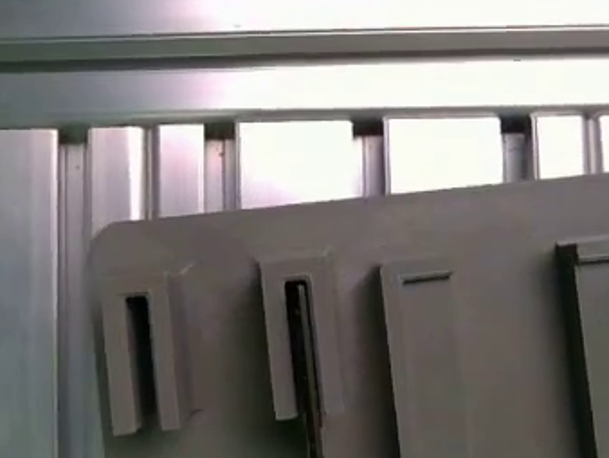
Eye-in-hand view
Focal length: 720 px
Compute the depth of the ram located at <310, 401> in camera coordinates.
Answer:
0.161 meters
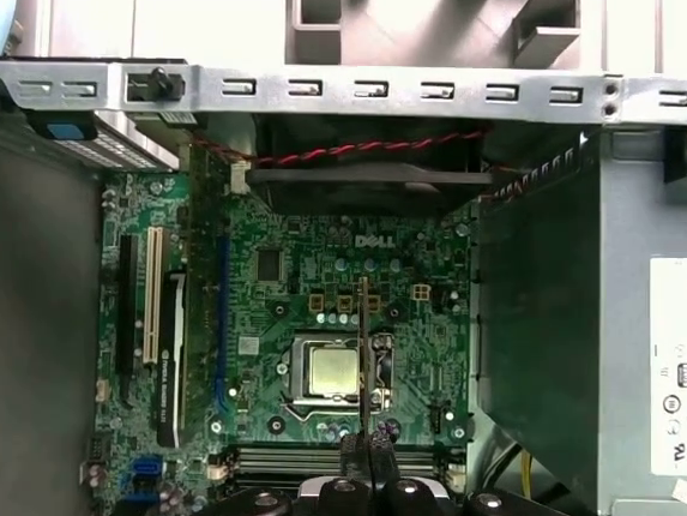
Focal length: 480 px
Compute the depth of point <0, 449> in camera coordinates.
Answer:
0.226 meters
